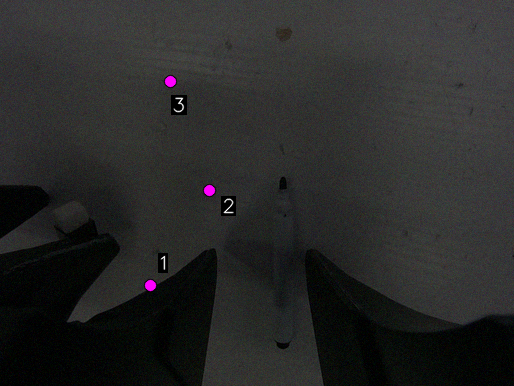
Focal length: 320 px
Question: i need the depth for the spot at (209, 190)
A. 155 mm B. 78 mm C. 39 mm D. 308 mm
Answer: A. 155 mm

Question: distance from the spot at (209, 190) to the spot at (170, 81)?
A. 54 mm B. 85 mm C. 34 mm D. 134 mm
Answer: A. 54 mm

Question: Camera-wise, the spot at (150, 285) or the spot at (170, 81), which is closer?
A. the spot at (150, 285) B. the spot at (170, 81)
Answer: B. the spot at (170, 81)

